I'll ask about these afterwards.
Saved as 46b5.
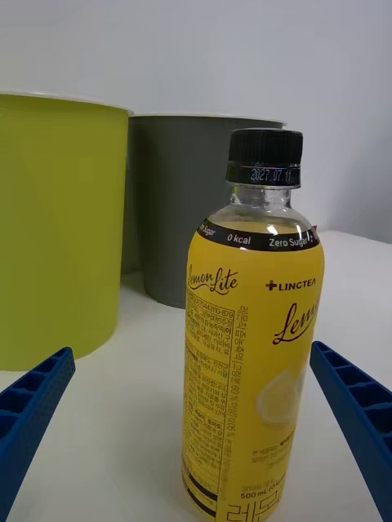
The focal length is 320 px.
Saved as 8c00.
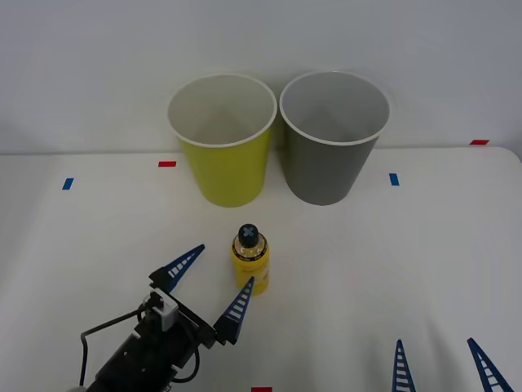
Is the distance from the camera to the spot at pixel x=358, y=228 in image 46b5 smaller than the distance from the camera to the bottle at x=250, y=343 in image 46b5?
No.

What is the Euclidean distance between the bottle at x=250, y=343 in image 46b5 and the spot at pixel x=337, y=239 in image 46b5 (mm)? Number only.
697

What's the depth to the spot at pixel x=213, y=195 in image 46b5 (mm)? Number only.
351

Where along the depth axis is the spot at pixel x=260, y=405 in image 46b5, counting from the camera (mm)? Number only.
144

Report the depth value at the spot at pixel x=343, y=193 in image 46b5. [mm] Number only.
773

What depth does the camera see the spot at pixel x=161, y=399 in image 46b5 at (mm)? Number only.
266

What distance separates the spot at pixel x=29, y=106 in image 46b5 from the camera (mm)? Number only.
209

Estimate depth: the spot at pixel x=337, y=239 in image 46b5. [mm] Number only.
750

